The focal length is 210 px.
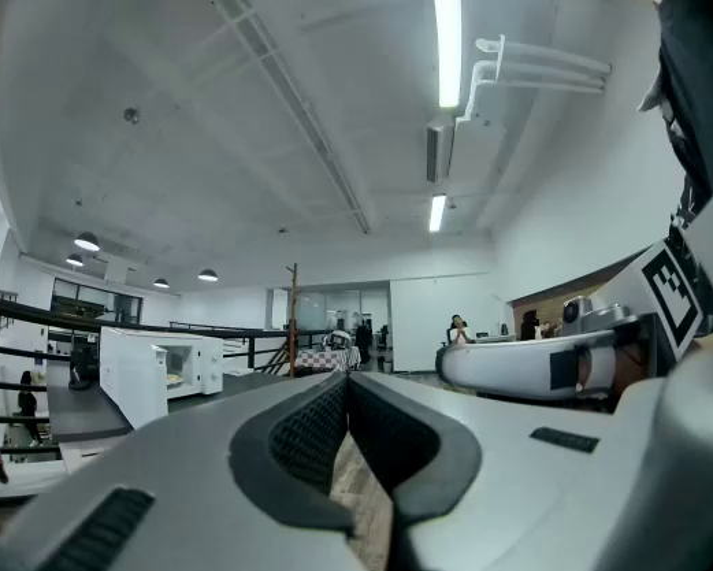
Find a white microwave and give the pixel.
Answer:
(160,370)

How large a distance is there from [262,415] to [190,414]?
0.090ft

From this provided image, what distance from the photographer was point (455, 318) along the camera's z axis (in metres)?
3.667

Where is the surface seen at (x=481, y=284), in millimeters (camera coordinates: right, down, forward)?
(2743, -7, 4224)

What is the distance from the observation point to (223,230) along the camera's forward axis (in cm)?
448.6

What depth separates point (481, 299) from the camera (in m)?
4.181

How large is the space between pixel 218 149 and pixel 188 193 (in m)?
1.449

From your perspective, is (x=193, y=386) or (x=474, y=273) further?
(x=474, y=273)

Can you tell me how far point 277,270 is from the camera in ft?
16.701

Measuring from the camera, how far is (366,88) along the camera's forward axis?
1678 mm

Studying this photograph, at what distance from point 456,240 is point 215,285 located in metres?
6.529

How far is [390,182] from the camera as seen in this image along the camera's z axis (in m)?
3.314

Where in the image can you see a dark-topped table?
[84,415]

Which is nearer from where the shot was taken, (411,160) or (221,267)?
(411,160)

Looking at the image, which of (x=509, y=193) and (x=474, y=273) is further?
(x=474, y=273)

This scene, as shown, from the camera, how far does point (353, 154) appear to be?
267.0 cm

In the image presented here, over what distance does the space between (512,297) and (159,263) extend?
921.0cm

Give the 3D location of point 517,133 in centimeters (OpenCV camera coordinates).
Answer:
(203.7, -183.7, 183.2)

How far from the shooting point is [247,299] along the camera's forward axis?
5.184 meters
